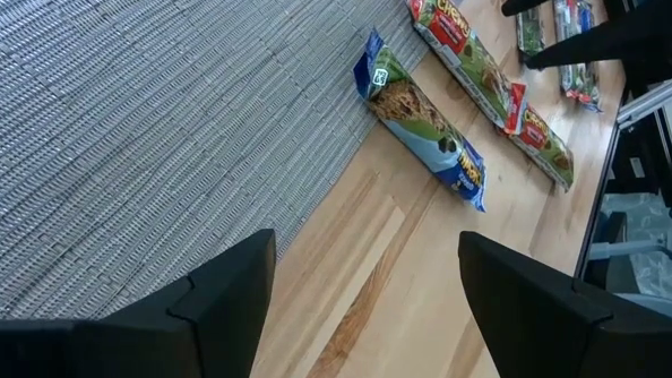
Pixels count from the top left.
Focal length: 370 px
Q: So how far away from us is the point at (109, 140) in this picture?
[1] 12.4 centimetres [2] 5.1 centimetres [3] 7.9 centimetres [4] 3.2 centimetres
A: 1
Q: distance from camera to the point at (479, 294)?
[1] 5.9 centimetres [2] 9.3 centimetres [3] 14.7 centimetres [4] 23.2 centimetres
A: 2
Q: How far is the point at (479, 294) located from the grey mat at (145, 127)?
[1] 2.6 centimetres [2] 26.3 centimetres [3] 12.2 centimetres [4] 5.6 centimetres
A: 3
Q: Say which is more distant from the camera: the point at (229, 82) or the point at (661, 240).
[1] the point at (229, 82) [2] the point at (661, 240)
A: 2
Q: What is the distance between the camera and the grey mat at (145, 127)?
[1] 13.1 centimetres [2] 19.8 centimetres
A: 1
Q: Give me the range from the camera to the point at (178, 7).
[1] 14.0 centimetres [2] 28.9 centimetres
A: 1
Q: closer one? the point at (161, 335) / the point at (41, 94)
[1] the point at (41, 94) [2] the point at (161, 335)
A: 2
Q: Kindly provide the distance between the point at (661, 240) and the point at (161, 335).
[1] 81.9 centimetres [2] 135.4 centimetres
A: 2
